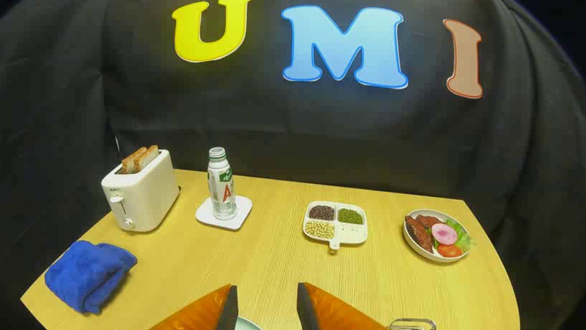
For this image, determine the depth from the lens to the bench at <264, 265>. ~42.3 cm
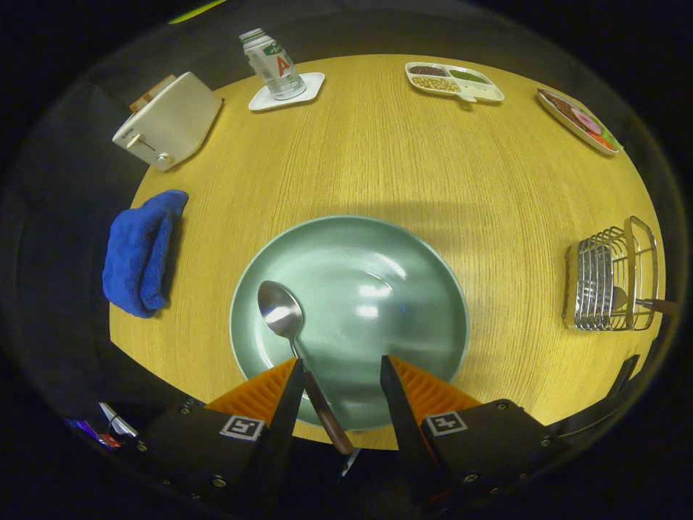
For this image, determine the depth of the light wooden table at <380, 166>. ~23.5 cm
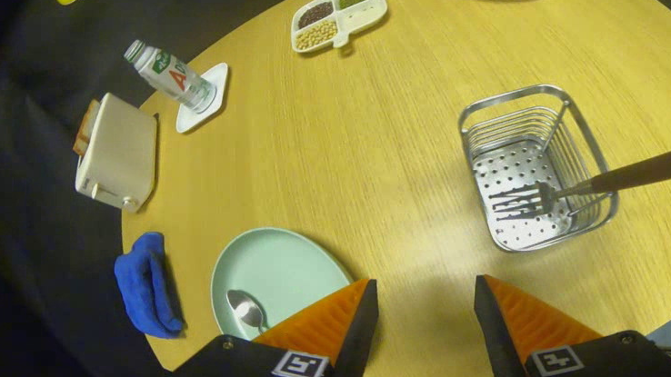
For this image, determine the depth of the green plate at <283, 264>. ~29.4 cm
